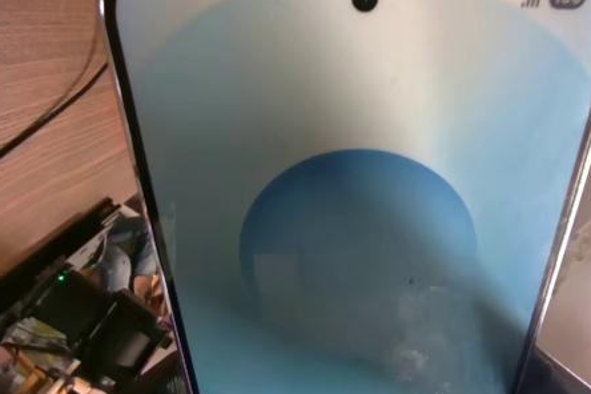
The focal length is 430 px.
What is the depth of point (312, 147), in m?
0.07
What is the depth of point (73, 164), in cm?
40.2
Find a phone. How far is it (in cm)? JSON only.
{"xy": [364, 115], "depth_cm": 6.4}
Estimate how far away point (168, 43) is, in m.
0.06
